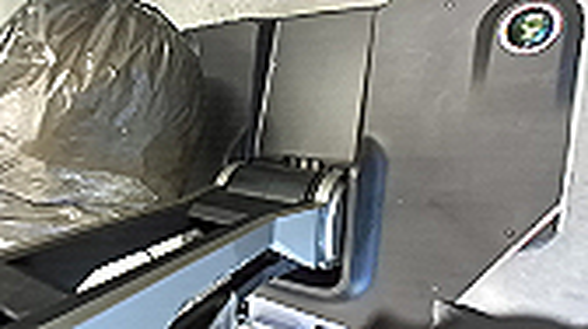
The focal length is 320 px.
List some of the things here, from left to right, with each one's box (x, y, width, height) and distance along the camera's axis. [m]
- clear plastic bag: [0, 0, 206, 248], 0.340 m
- gray plastic panel: [186, 21, 73, 157], 0.533 m
- gray plastic panel: [259, 10, 115, 151], 0.505 m
- gray plastic panel: [262, 0, 319, 329], 0.372 m

